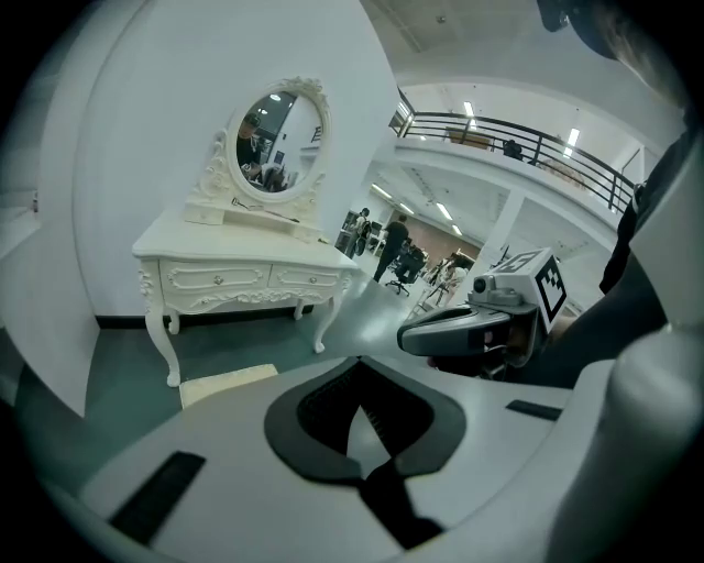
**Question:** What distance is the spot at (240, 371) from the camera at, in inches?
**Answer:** 17.8

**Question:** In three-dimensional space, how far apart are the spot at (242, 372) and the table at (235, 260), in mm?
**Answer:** 378

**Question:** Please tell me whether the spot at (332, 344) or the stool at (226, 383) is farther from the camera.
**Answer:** spot at (332, 344)

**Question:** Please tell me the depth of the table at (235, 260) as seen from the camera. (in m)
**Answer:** 0.480

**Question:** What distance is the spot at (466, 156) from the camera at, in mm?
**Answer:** 1631

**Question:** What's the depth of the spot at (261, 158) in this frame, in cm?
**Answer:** 65.3

